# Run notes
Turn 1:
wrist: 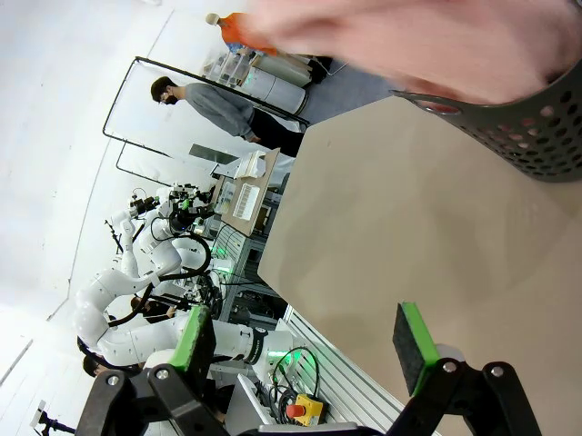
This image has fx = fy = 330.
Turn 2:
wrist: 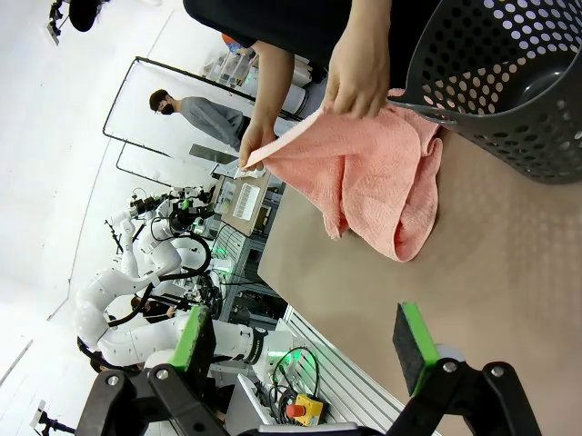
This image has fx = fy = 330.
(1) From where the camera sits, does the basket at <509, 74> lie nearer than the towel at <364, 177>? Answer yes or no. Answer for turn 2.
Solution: Yes.
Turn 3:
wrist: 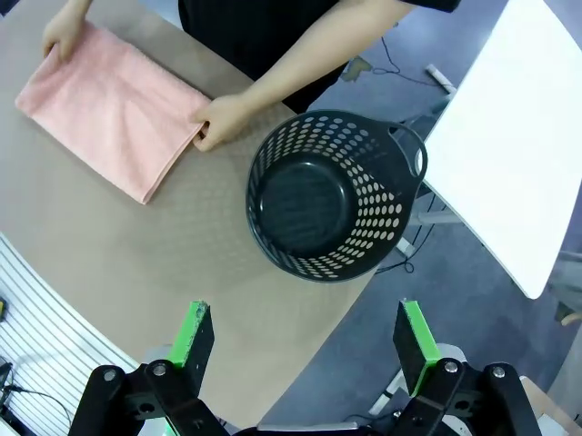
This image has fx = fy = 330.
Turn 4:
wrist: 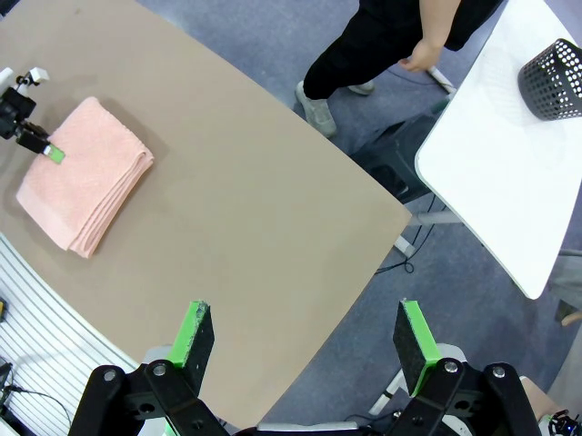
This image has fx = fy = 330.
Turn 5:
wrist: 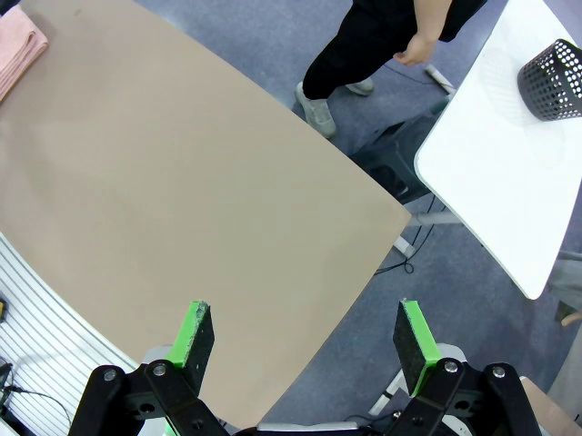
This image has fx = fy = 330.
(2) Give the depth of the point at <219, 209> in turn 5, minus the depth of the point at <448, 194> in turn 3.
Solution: -0.11 m.
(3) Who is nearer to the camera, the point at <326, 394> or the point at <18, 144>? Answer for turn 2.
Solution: The point at <326, 394>.
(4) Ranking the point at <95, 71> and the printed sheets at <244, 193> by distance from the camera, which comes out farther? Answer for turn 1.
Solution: The point at <95, 71>.
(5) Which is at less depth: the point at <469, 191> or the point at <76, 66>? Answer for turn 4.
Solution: The point at <76, 66>.
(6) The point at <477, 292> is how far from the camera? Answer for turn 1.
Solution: 0.40 m.
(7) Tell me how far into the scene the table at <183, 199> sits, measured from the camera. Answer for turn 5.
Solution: 0.61 m.
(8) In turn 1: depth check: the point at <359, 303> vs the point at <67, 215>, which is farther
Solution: The point at <67, 215>.
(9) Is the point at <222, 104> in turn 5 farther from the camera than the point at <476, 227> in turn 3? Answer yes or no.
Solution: No.
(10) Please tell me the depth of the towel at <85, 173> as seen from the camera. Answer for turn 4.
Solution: 0.52 m.
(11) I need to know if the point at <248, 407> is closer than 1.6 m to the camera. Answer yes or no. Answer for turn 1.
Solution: Yes.
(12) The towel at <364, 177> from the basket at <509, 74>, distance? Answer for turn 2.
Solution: 0.35 m.
